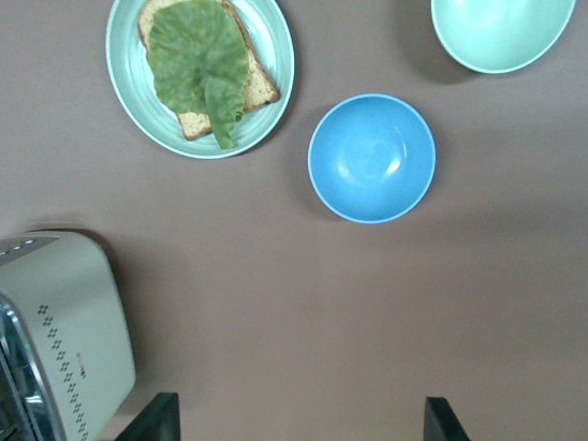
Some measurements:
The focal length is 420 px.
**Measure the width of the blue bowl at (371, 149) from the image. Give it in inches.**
My estimate is 5.3 inches.

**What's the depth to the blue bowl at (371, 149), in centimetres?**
I'd estimate 48.6 centimetres.

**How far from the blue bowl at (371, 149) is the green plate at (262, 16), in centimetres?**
About 18.3 centimetres.

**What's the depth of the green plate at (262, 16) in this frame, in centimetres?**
Depth: 43.7 centimetres.

